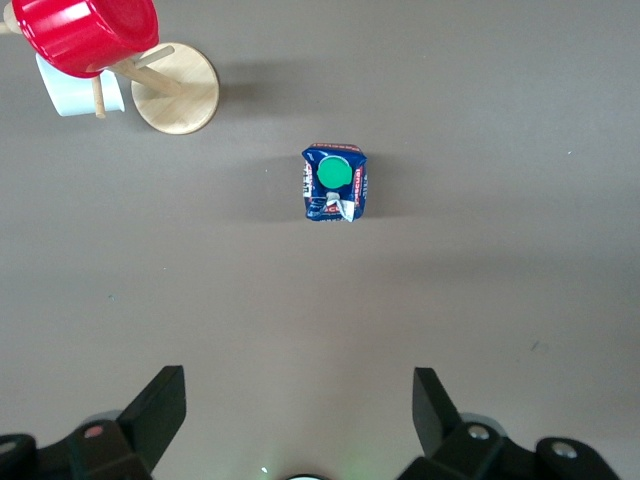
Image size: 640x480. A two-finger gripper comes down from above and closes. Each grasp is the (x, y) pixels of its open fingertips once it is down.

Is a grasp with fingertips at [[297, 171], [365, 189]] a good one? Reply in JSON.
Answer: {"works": true}

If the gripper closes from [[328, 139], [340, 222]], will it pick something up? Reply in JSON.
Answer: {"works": true}

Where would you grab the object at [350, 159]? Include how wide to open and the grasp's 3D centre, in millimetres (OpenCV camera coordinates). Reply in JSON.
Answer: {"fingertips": [[296, 181], [372, 182]], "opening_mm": 83, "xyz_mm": [12, -67, 422]}

